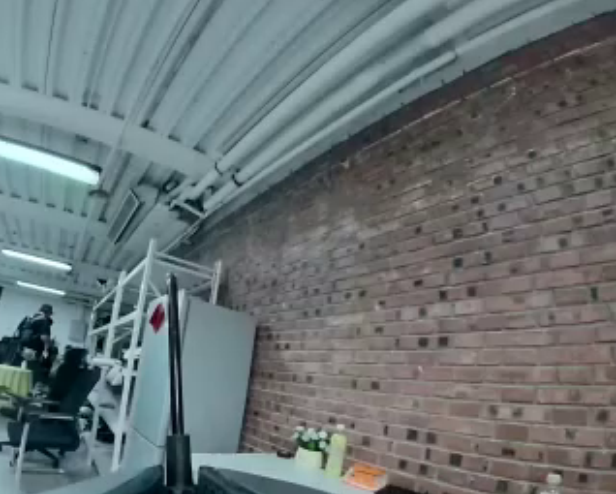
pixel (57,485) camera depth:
1.10 metres
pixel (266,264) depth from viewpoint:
2.03 metres
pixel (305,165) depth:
2.13 metres
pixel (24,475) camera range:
1.00 metres
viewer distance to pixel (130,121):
2.03 metres
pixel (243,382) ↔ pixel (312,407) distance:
0.47 metres
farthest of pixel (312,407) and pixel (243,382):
pixel (243,382)
